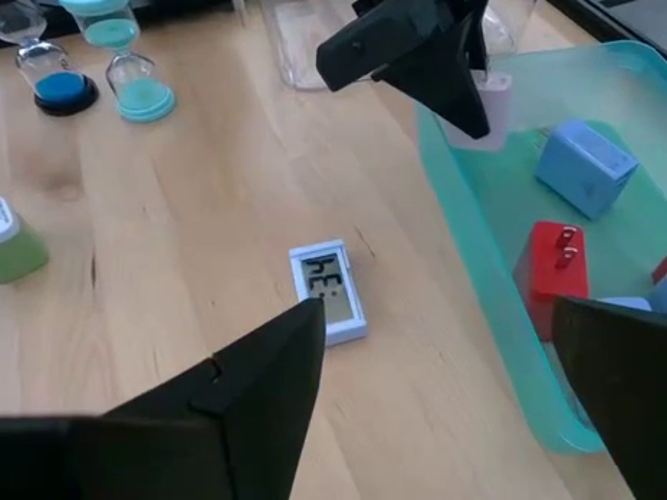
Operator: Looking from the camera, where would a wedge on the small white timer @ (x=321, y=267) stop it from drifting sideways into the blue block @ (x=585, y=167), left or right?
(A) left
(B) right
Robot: (B) right
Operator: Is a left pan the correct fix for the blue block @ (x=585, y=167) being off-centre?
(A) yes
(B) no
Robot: (B) no
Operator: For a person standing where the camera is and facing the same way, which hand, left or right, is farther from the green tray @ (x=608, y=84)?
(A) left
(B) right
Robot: (A) left
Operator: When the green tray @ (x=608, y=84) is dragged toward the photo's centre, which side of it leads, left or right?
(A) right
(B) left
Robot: (B) left
